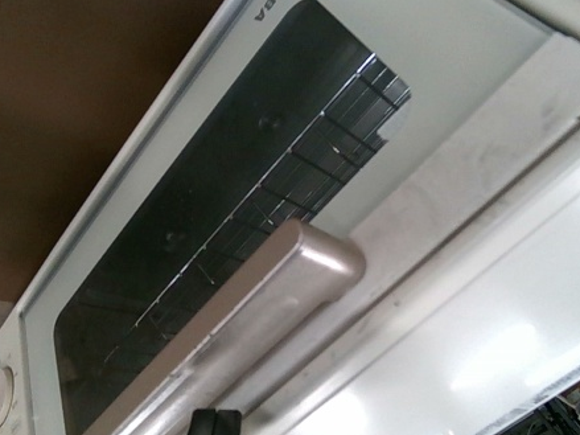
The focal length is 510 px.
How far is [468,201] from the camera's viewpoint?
13.5 centimetres

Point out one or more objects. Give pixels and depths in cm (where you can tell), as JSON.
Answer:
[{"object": "long silvery bar handle", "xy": [225, 333], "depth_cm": 14.2}, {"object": "oven door", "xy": [225, 234]}, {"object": "wire rack", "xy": [264, 206]}]

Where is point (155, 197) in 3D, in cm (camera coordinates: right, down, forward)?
(-6.8, -1.0, 25.3)

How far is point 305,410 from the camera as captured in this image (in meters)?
0.161

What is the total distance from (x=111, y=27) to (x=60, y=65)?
0.033 metres

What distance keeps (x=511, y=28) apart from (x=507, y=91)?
0.065 ft

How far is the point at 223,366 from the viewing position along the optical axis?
0.498ft

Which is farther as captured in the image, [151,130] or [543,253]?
[151,130]

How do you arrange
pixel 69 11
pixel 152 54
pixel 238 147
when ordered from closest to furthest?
pixel 238 147 → pixel 69 11 → pixel 152 54

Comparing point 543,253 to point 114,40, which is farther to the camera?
point 114,40

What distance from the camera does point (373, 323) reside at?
0.145 m

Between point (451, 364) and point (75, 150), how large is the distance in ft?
0.775

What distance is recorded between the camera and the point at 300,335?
0.504 ft

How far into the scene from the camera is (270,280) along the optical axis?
0.135 m

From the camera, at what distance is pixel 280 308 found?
0.471 feet

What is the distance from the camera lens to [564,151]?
0.411 ft

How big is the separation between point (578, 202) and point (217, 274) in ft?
0.438

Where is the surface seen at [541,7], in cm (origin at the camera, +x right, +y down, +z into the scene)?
(6.5, -5.5, 14.1)
